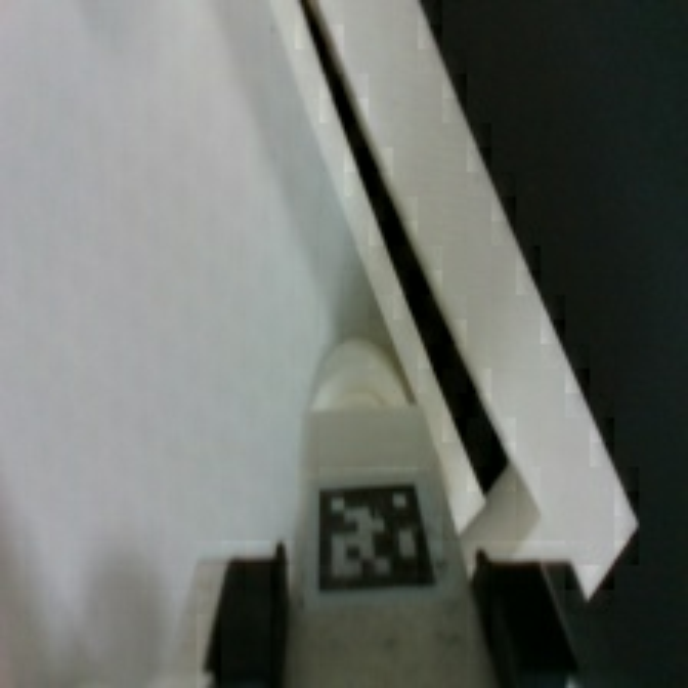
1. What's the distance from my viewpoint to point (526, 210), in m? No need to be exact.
Looks like 0.16 m.
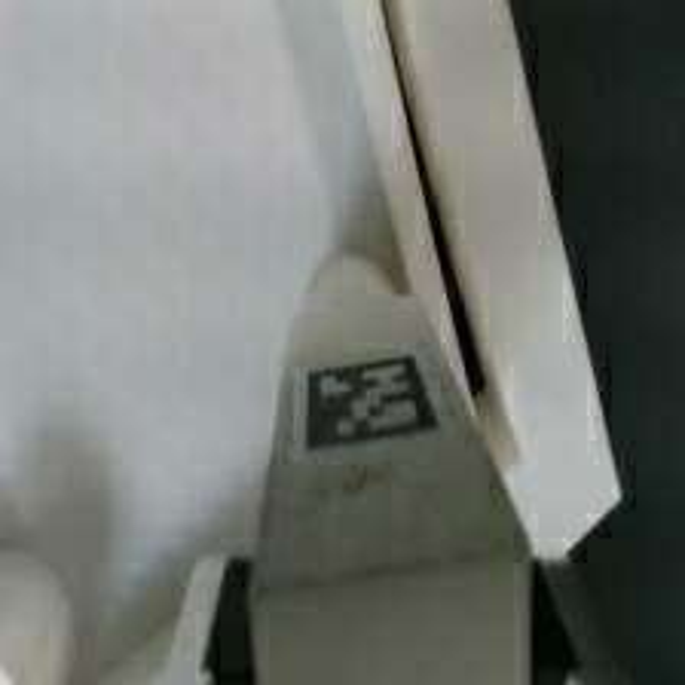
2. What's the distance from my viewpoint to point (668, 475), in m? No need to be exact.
Looks like 0.15 m.
